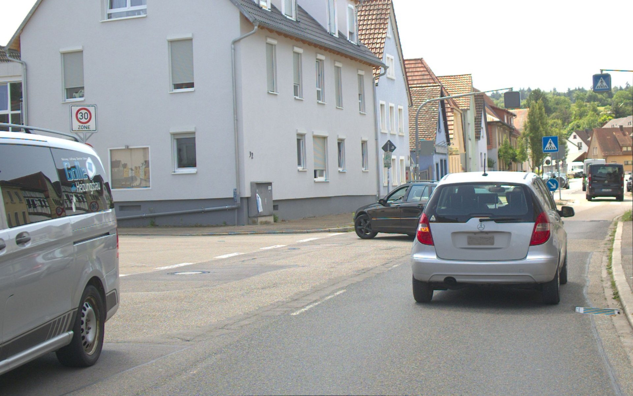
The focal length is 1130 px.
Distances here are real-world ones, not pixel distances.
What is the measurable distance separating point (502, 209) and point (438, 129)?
52.9m

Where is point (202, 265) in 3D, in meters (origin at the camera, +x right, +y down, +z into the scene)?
(-2.06, 1.31, 20.80)

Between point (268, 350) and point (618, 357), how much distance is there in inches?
121

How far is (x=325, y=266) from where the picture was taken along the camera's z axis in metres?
19.8

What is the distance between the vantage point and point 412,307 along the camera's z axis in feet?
44.4

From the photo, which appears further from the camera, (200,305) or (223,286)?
(223,286)

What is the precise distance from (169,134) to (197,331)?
1035 inches

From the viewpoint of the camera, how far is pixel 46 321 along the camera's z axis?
7.89m

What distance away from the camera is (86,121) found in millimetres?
36514

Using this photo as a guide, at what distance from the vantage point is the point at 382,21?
178ft

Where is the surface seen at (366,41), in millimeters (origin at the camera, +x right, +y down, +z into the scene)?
(2261, -6600, 49299)

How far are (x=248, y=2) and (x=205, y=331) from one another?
2583 centimetres

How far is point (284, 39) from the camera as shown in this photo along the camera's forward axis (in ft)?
127

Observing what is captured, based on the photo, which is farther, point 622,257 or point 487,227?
point 622,257

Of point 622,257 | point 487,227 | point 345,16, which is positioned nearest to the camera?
point 487,227

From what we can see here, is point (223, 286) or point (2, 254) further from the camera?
point (223, 286)

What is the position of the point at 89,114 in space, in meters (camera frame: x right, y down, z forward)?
(-7.28, -2.56, 36.52)

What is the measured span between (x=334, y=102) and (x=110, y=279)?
35122mm

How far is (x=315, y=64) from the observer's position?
41625mm

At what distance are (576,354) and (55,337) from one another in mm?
4553

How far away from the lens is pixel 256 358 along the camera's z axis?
31.8 ft

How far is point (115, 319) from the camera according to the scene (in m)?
9.56

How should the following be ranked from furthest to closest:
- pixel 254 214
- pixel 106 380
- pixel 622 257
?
1. pixel 254 214
2. pixel 622 257
3. pixel 106 380
